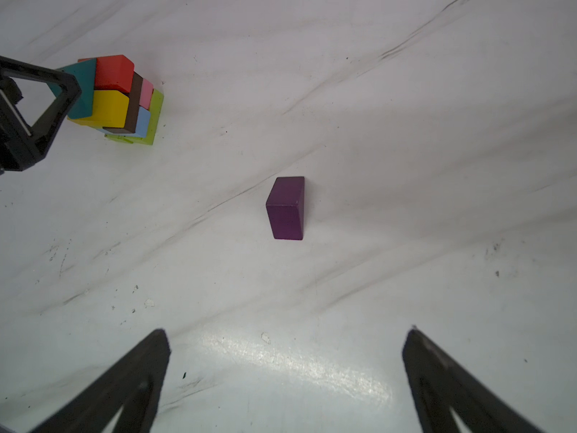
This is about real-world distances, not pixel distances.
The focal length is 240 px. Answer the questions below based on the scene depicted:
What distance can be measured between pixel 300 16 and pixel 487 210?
250 millimetres

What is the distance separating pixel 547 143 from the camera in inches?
7.48

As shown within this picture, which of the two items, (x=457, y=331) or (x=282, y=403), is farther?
(x=282, y=403)

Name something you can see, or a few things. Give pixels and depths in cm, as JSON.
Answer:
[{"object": "purple rectangular wood block", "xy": [286, 208], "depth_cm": 20.9}]

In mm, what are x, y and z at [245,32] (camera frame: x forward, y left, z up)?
(266, 49, 196)

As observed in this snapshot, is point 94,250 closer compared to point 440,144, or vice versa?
point 440,144

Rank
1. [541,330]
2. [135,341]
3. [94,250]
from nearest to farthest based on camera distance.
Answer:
[541,330] < [135,341] < [94,250]

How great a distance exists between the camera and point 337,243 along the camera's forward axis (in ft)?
0.737

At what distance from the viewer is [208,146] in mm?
267

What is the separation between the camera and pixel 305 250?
0.232 metres

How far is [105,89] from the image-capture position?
239 millimetres

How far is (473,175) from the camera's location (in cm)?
20.1

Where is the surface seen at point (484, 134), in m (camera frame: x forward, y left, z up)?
(0.201, -0.163, 0.064)

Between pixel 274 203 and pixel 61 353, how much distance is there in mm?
324

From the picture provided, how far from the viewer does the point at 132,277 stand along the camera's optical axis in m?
0.279

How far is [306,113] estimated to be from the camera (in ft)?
0.791

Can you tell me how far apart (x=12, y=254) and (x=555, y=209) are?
0.609 m

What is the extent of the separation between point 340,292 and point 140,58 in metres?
0.359
